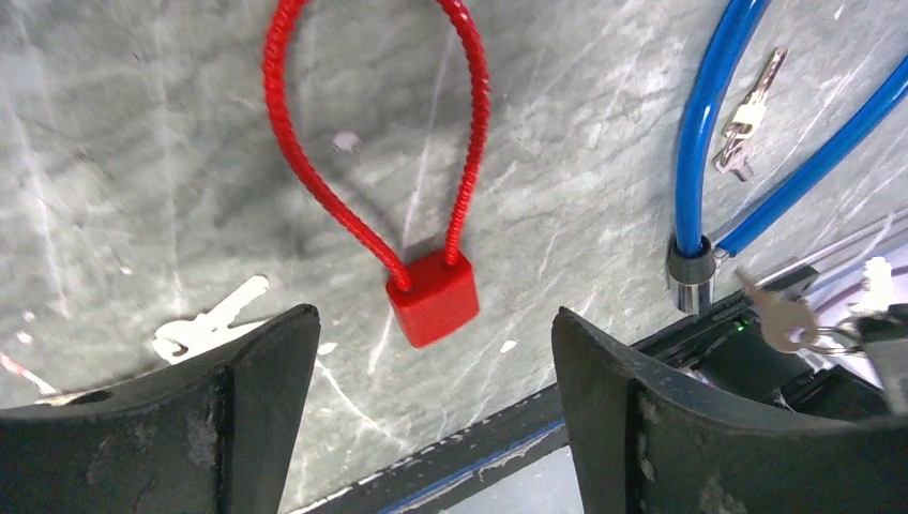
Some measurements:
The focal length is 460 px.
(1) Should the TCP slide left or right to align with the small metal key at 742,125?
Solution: right
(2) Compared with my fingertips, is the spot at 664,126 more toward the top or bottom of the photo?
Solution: top
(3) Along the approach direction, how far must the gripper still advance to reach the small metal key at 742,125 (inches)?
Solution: 4.3
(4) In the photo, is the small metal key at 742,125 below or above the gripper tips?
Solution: above
